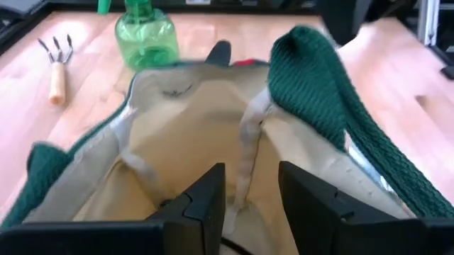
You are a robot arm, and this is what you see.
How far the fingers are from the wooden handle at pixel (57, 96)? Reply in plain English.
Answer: 29.2 cm in a straight line.
